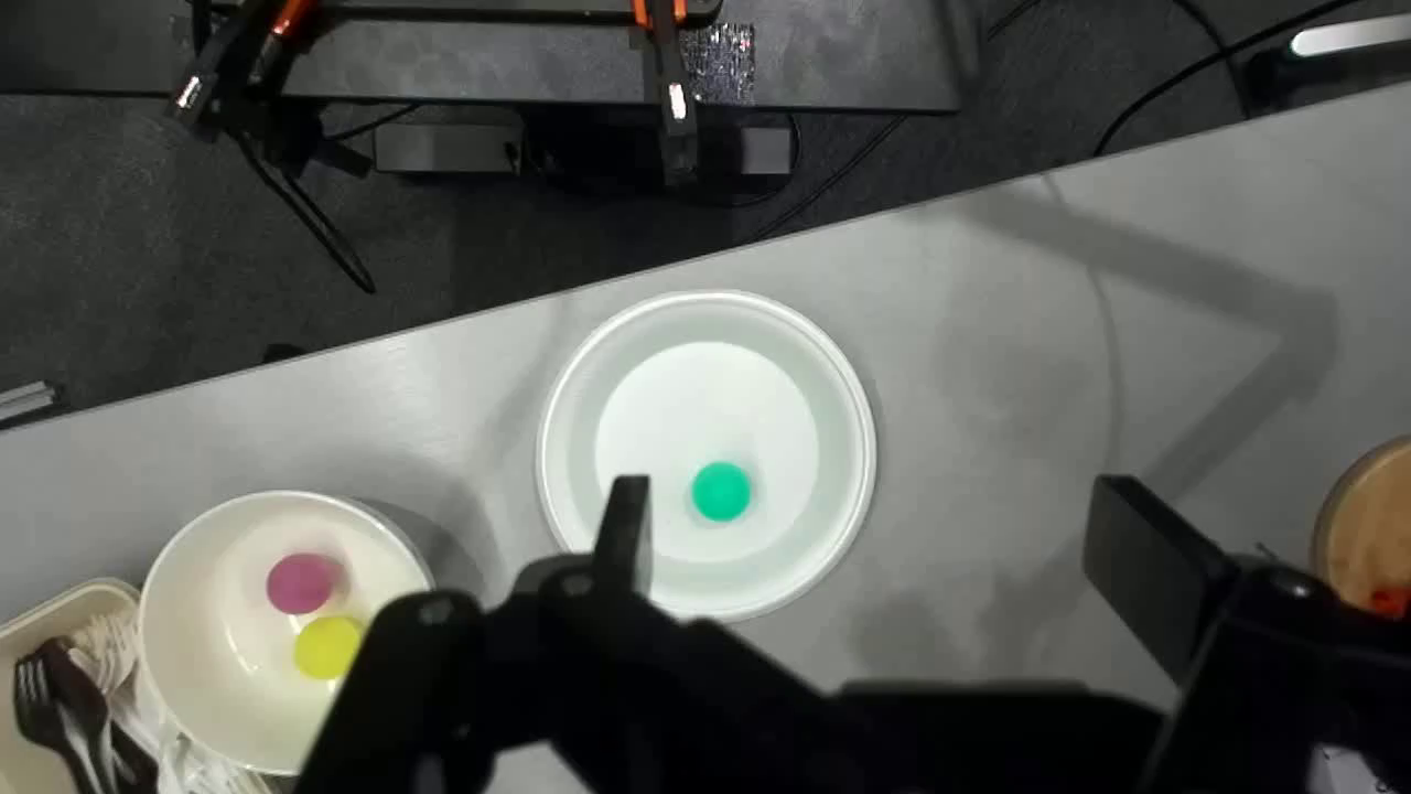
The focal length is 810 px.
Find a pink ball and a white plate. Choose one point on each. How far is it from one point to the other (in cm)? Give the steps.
Pink ball: at (305, 575), depth ≈ 52.0 cm
White plate: at (708, 382), depth ≈ 55.0 cm
Offset in the image plane ≈ 28.7 cm
Depth offset = 55.0 − 52.0 = 3.0 cm
Distance = √(offset in the image plane² + depth offset²) = √(28.7² + 3.0²) = 28.9 cm
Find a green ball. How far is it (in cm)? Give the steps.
Location: (722, 481)
Edges: (721, 462), (721, 522)
Span in pixels = 522 − 462 = 60 px
Physical span ≈ 3.9 cm
Depth = focal length × physical span ÷ span in pixels = 810 × 3.9 ÷ 60 = 52.6 cm
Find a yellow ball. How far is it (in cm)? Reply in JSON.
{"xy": [325, 646], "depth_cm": 52.5}
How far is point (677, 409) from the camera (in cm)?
55.1
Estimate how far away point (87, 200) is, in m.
1.264
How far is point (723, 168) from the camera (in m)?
1.214
